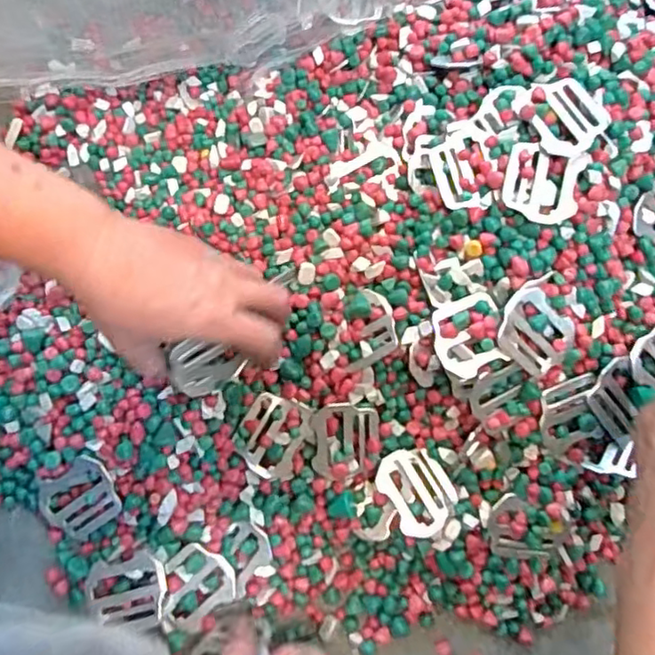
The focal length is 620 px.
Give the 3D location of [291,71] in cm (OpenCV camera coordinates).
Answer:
(-3.0, -21.2, 48.5)

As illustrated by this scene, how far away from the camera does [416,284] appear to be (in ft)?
1.465

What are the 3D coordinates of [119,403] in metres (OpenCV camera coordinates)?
(-0.149, 0.052, 0.451)

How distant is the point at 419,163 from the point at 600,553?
317 millimetres

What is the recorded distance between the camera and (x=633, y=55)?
16.86 inches

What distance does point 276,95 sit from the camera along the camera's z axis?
1.592ft

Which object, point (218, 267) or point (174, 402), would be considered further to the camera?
point (174, 402)

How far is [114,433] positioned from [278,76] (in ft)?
0.999

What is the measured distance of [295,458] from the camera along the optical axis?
470 millimetres

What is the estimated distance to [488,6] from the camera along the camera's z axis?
1.465 feet

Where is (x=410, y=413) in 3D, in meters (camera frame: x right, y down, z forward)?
(0.060, 0.060, 0.462)

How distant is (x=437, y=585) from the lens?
0.477m

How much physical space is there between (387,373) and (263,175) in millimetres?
179

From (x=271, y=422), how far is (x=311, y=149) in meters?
0.210

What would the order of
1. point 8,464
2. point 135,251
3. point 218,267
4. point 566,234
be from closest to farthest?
1. point 135,251
2. point 218,267
3. point 566,234
4. point 8,464

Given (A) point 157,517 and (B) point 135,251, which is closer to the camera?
(B) point 135,251

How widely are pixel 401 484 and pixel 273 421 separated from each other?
105 mm

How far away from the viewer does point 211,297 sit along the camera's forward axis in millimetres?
360

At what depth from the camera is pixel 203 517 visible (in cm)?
46.4

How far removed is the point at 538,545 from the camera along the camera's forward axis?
464mm

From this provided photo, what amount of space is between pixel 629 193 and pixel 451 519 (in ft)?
0.867

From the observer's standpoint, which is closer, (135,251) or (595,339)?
(135,251)

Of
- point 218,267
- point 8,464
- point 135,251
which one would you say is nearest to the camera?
point 135,251
